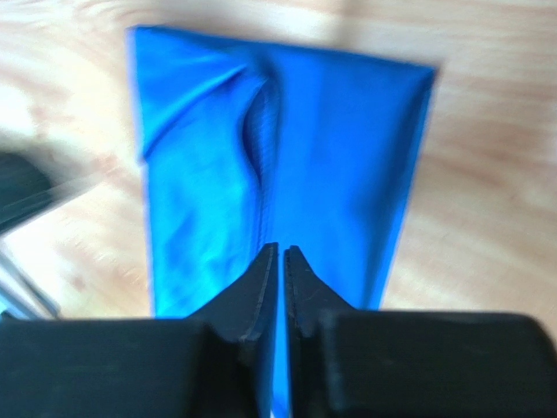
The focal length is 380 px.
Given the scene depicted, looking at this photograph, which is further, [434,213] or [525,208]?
[434,213]

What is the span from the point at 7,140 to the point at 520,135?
0.415 meters

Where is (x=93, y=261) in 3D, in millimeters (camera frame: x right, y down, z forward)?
(-177, 50, 356)

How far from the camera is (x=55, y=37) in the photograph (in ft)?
0.858

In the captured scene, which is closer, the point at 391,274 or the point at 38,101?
the point at 391,274

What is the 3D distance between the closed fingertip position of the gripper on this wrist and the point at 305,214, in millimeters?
50

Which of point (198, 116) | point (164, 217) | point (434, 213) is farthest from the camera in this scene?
point (164, 217)

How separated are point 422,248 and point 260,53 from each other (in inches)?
4.74

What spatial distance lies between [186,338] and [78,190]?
0.333m

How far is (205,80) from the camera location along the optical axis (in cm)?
19.5

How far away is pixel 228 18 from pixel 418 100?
0.102m

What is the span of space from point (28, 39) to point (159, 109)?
14.8 cm

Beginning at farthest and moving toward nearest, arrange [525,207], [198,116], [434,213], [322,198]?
[198,116], [322,198], [434,213], [525,207]

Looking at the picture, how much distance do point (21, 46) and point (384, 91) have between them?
287 mm

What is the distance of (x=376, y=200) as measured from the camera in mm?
174

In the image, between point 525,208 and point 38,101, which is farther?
point 38,101

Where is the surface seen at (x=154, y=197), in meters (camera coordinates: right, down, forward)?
(-0.086, -0.008, 0.260)

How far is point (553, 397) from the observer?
0.099ft

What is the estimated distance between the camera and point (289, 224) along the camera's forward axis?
0.203 meters

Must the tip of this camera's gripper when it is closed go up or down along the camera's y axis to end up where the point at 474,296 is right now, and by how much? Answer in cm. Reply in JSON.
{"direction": "down", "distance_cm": 2.4}

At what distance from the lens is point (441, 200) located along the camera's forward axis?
16.3 centimetres

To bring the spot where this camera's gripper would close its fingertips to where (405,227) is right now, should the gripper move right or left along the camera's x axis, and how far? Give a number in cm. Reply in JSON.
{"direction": "right", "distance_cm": 6.0}

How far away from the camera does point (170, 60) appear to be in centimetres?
20.4

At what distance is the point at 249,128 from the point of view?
0.635 feet

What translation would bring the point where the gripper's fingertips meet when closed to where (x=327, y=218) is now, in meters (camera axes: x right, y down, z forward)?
(0.024, -0.012, 0.039)

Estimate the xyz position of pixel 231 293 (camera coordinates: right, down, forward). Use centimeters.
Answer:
(-1.2, 2.1, 9.3)

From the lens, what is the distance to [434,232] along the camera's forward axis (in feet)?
0.556
